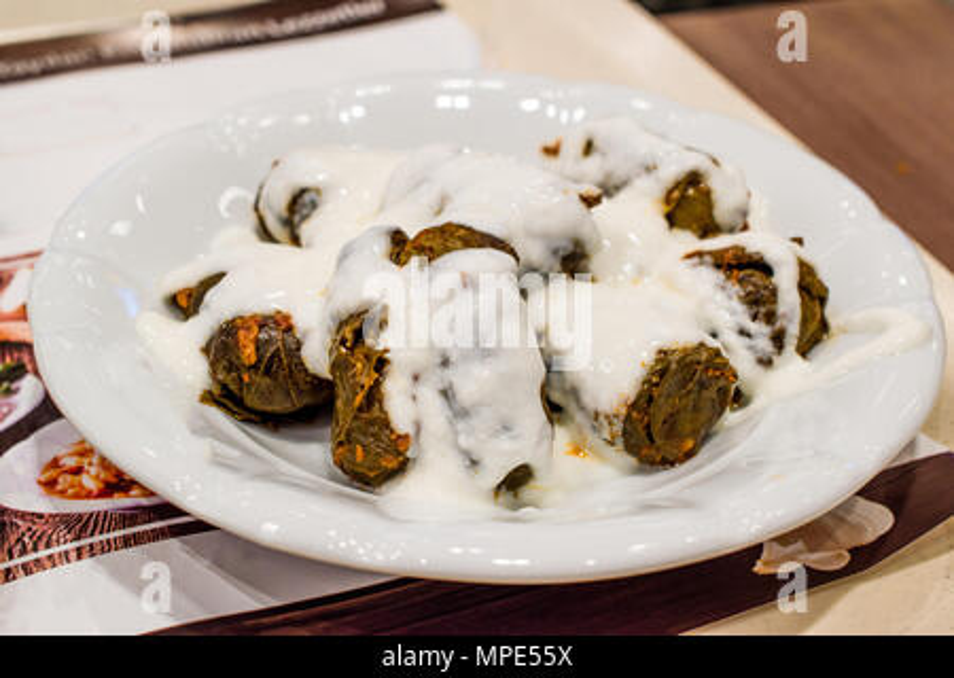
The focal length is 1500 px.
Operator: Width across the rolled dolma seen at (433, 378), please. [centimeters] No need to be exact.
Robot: approx. 5cm
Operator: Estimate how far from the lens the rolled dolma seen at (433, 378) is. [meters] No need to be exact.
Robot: approx. 0.39m
